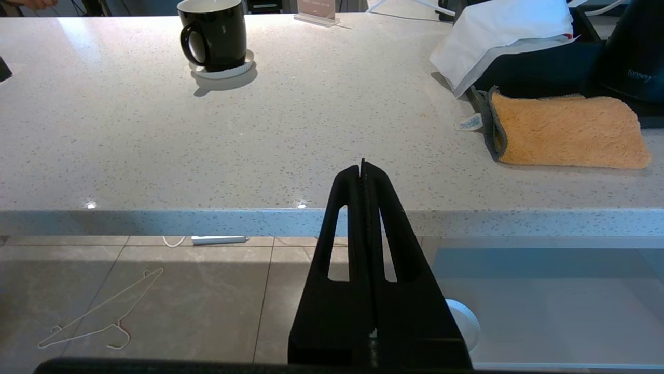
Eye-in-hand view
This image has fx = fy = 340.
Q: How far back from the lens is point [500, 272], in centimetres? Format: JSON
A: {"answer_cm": 65.9}
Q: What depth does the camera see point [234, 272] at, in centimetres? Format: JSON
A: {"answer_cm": 118.5}
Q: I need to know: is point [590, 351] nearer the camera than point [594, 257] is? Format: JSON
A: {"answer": true}
